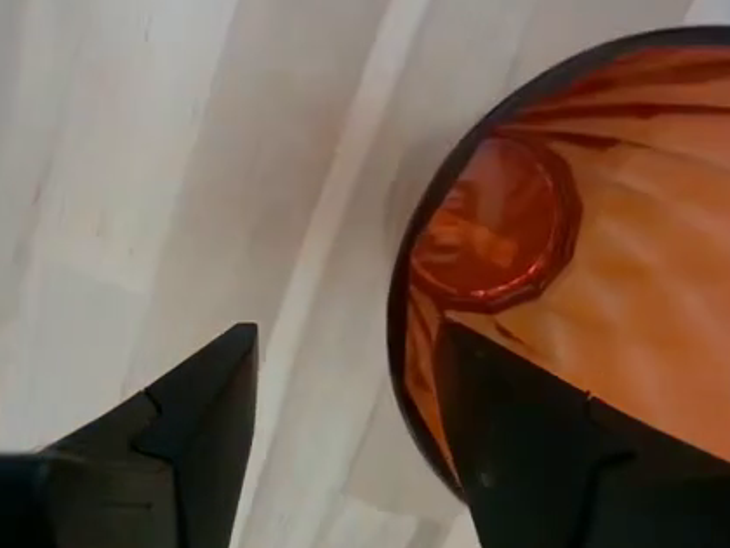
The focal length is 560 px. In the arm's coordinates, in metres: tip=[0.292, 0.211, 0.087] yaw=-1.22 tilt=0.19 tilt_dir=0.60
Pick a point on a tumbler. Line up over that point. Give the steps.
Tumbler: at (607, 261)
Where the gripper would land: (340, 256)
Offset right in the image ~ 0.095 m
Offset up in the image ~ -0.001 m
Image right, in the arm's axes = (cos(yaw), sin(yaw)) = (cos(-1.22), sin(-1.22)) = (0.344, -0.939)
Image up, in the arm's axes = (-sin(yaw), cos(yaw)) = (0.939, 0.344)
Move = offset right * image right + offset up * image up = 0.095 * (0.344, -0.939) + (-0.001) * (0.939, 0.344) = (0.032, -0.090) m
New position = tip + move = (0.292, 0.211) + (0.032, -0.090) = (0.324, 0.121) m
Distance to move = sqrt(0.032**2 + (-0.090)**2) = 0.096 m
Lined up to begin with (within 0.02 m)? 0.096 >= 0.02, so no
